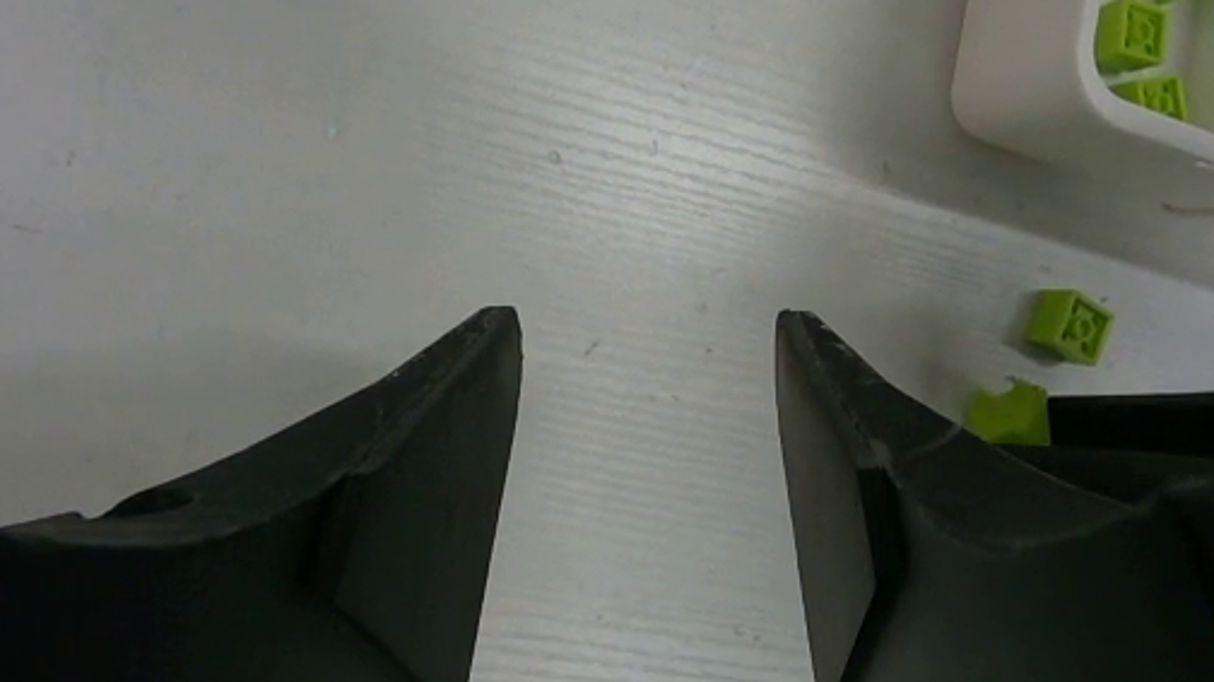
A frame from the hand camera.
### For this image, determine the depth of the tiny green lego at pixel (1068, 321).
Approx. 25.7cm

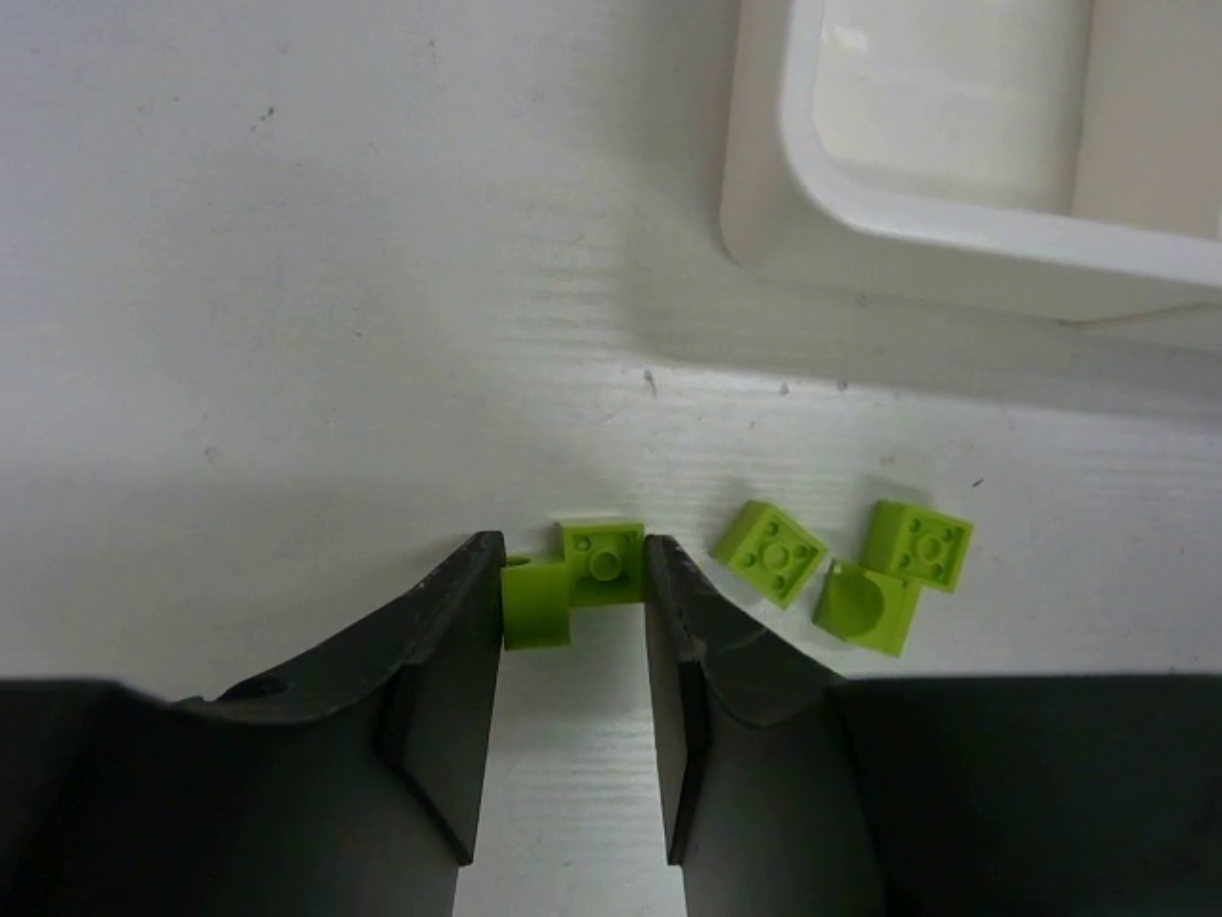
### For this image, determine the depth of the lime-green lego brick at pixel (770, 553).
Approx. 15.4cm

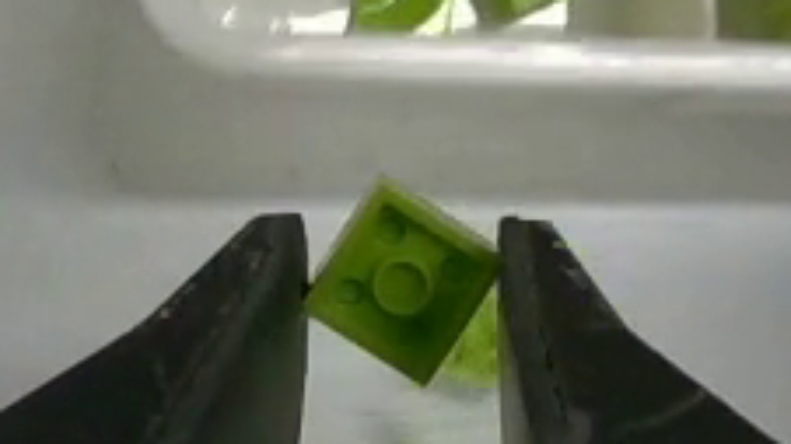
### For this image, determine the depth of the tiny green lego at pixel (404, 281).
Approx. 15.0cm

